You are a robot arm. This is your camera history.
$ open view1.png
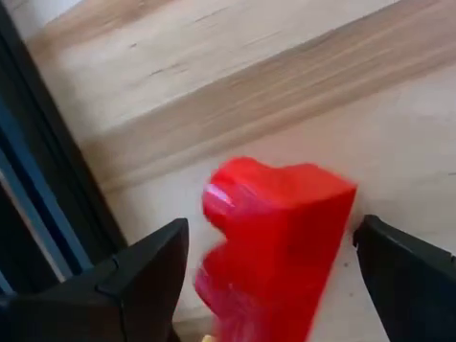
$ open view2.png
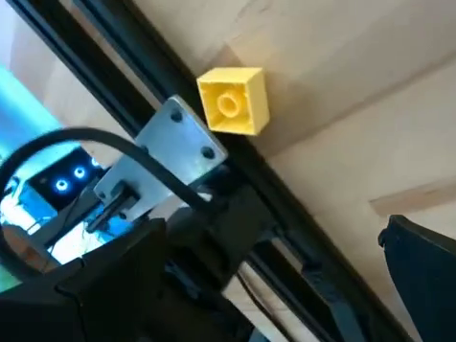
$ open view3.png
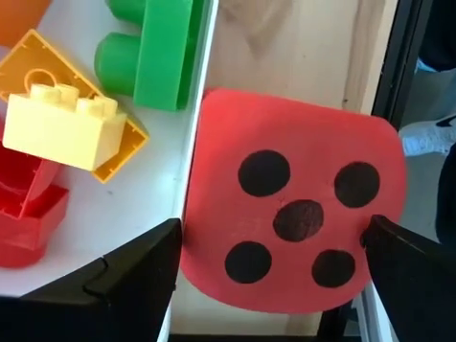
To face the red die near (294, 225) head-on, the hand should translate 0.007 m right and 0.003 m up.
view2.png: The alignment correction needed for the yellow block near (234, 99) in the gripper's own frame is 0.016 m left and 0.037 m up.
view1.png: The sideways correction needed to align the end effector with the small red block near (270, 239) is 0.003 m left.
